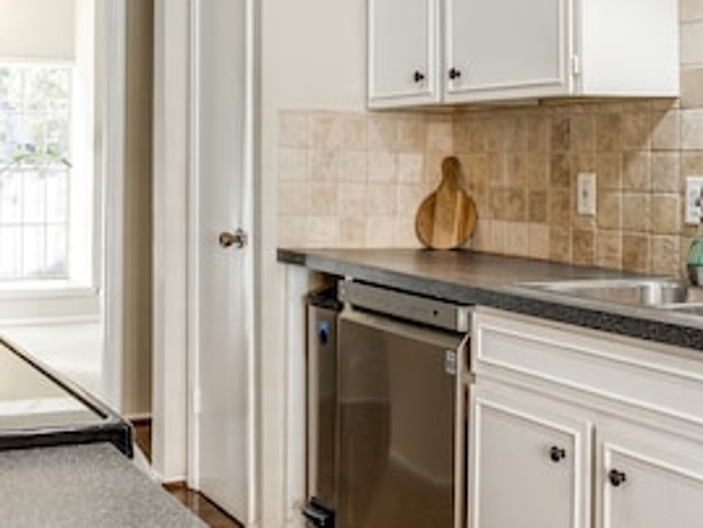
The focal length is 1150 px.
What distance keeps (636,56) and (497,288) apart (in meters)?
0.70

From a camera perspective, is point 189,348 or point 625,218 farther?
point 189,348

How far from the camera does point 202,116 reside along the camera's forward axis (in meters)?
3.83

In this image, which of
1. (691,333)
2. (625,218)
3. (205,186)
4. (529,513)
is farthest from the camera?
(205,186)

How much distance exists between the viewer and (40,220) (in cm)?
757

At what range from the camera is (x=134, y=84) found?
4.83 metres

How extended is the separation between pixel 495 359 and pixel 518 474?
24 cm

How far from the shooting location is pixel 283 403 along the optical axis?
3.46 m

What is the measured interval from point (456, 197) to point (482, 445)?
44.9 inches

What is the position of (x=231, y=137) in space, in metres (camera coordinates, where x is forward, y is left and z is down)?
(3.60, 0.38, -0.40)

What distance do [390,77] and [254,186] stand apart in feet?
1.69

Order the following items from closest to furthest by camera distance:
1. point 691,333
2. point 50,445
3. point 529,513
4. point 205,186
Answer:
point 50,445 → point 691,333 → point 529,513 → point 205,186

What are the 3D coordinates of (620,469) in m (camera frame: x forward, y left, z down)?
(2.15, -0.48, 0.37)

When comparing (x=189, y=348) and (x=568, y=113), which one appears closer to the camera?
(x=568, y=113)

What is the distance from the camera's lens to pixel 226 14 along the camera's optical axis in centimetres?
363

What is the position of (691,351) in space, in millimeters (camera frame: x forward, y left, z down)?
(1966, -553, 141)

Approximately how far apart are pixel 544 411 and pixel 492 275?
1.66 feet

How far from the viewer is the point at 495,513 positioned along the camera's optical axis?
2524 mm

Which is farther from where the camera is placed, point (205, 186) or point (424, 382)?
point (205, 186)

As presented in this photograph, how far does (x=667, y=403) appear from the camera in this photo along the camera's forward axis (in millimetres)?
2034

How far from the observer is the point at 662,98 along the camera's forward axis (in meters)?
2.80

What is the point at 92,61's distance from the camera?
7.40m

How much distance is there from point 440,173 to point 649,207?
88cm
